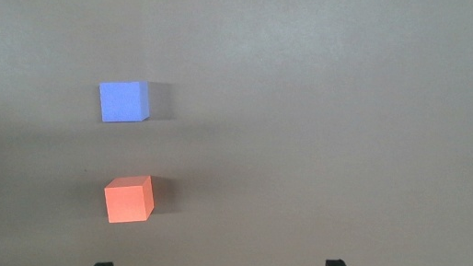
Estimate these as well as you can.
> Jaw opening for the small light sky-blue matte cube? Reply in plain English.
I'd put it at 7.2cm.
> Can you estimate how wide the orange block actually is? Reply in plain English.
My estimate is 7.4cm.
> How far back from the lens is the small light sky-blue matte cube? Reply in plain English.
54.4cm from the camera.
> Q: distance between the orange block located at [128, 195] and the small light sky-blue matte cube located at [124, 99]? Reply in plain English.
roughly 15.4cm
> Give me the range from the camera to the orange block. Reply in plain English.
Depth: 57.3cm.
